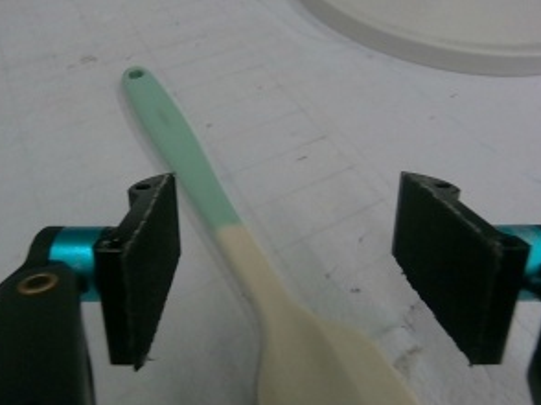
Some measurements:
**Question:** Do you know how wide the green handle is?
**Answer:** Approx. 1.6cm

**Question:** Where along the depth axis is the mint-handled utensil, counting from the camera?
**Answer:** Approx. 11.5cm

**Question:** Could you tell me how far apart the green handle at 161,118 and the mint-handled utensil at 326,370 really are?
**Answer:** Approx. 12.0cm

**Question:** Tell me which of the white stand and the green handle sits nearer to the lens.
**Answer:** The green handle

